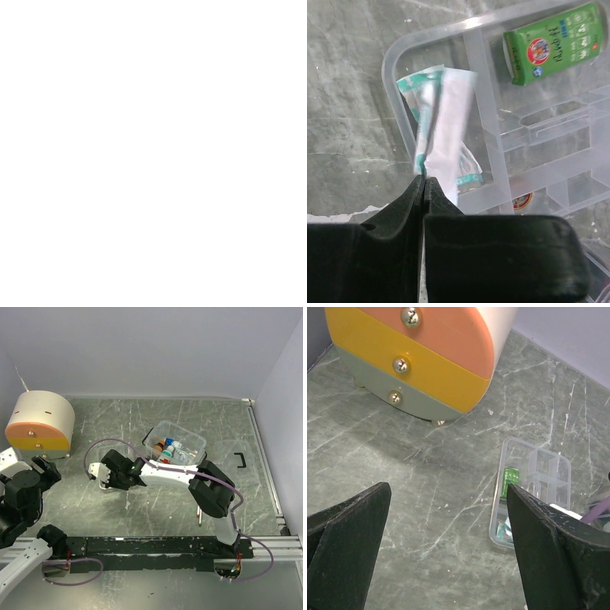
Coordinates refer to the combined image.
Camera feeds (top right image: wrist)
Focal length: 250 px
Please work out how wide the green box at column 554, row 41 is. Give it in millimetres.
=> 33 mm.
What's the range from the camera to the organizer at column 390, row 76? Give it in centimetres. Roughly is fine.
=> 16 cm.
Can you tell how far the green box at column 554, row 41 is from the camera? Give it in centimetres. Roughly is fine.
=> 15 cm.
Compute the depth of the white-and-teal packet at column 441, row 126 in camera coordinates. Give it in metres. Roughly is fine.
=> 0.16 m.
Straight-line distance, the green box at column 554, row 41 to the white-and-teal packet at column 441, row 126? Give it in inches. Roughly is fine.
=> 3 in.
